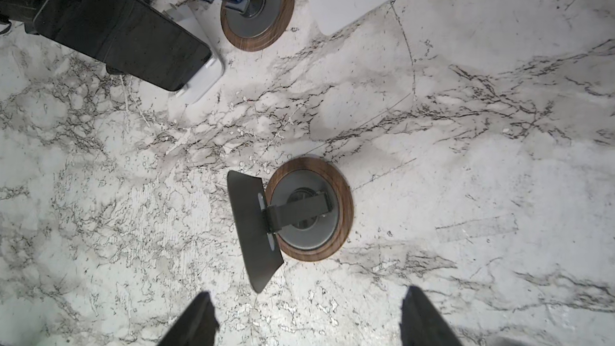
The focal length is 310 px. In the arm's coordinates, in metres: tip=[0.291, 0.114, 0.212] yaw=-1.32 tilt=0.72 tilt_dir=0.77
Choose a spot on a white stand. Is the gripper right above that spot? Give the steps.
White stand: pixel (341, 3)
Going straight down, the gripper lands at: (382, 224)
Gap right in the picture ≈ -0.028 m
Gap up in the picture ≈ 0.198 m
Picture right, in the arm's axes = (cos(yaw), sin(yaw)) = (cos(-1.32), sin(-1.32)) = (0.248, -0.969)
Picture up, in the arm's axes = (-sin(yaw), cos(yaw)) = (0.969, 0.248)
Move = gap right × picture right + gap up × picture up = -0.028 × (0.248, -0.969) + 0.198 × (0.969, 0.248) = (0.185, 0.076) m
New position = tip + move = (0.291, 0.114) + (0.185, 0.076) = (0.476, 0.190) m
Length of the move = √(0.185² + 0.076²) = 0.200 m
Lined up (within 0.02 m)? 0.200 ≥ 0.02, so no
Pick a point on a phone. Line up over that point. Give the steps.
Phone: pixel (90, 16)
Going straight down, the gripper lands at: (382, 224)
Gap right in the picture ≈ -0.217 m
Gap up in the picture ≈ 0.168 m
Picture right, in the arm's axes = (cos(yaw), sin(yaw)) = (cos(-1.32), sin(-1.32)) = (0.248, -0.969)
Picture up, in the arm's axes = (-sin(yaw), cos(yaw)) = (0.969, 0.248)
Move = gap right × picture right + gap up × picture up = -0.217 × (0.248, -0.969) + 0.168 × (0.969, 0.248) = (0.109, 0.252) m
New position = tip + move = (0.291, 0.114) + (0.109, 0.252) = (0.400, 0.366) m
Length of the move = √(0.109² + 0.252²) = 0.275 m
Already lined up (within 0.02 m)? 0.275 ≥ 0.02, so no
